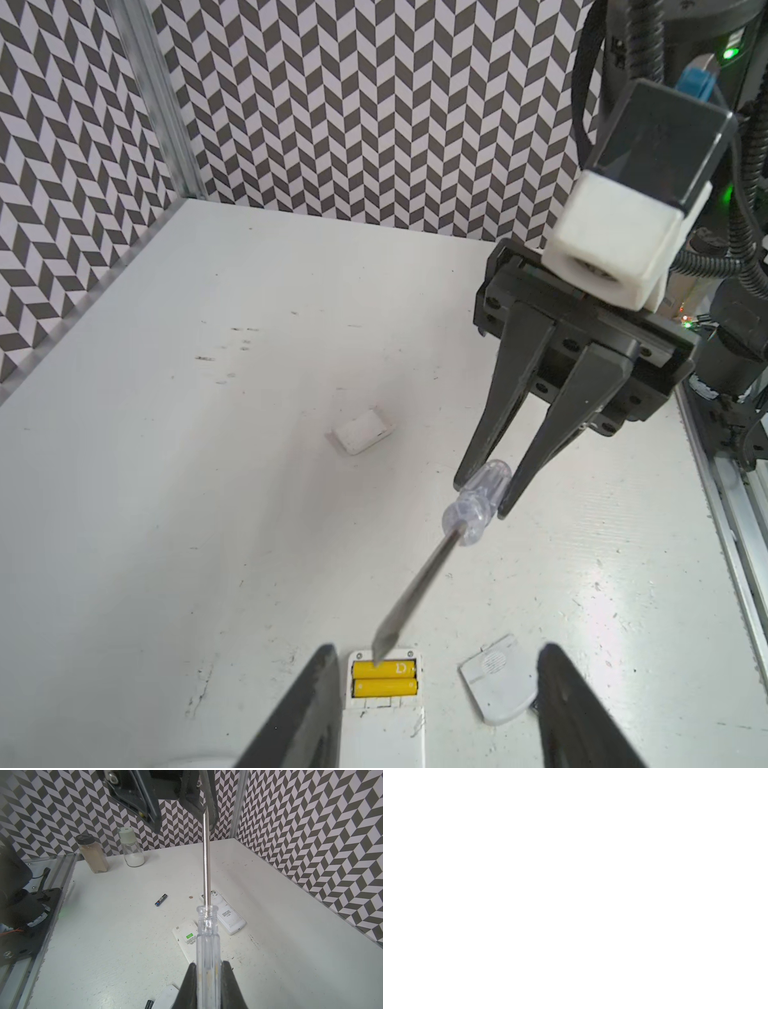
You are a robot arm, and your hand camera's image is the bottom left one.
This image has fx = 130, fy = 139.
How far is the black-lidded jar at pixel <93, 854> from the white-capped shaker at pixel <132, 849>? 11.7 cm
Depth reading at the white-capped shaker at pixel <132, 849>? 46.8 cm
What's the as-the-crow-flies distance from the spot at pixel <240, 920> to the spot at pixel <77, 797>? 65.8 cm
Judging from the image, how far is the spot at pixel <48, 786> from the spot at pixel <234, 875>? 65.9 cm
